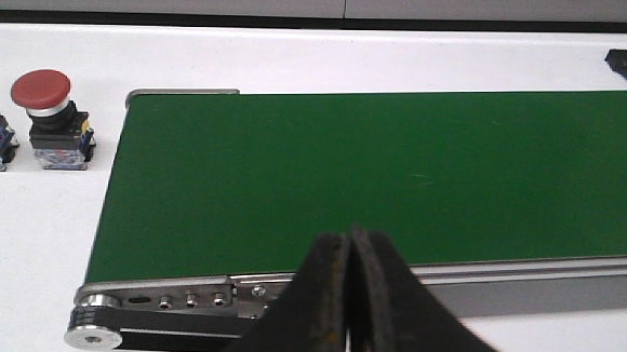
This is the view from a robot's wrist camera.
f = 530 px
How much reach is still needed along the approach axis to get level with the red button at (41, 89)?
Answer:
10.7 inches
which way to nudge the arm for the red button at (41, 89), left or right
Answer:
left
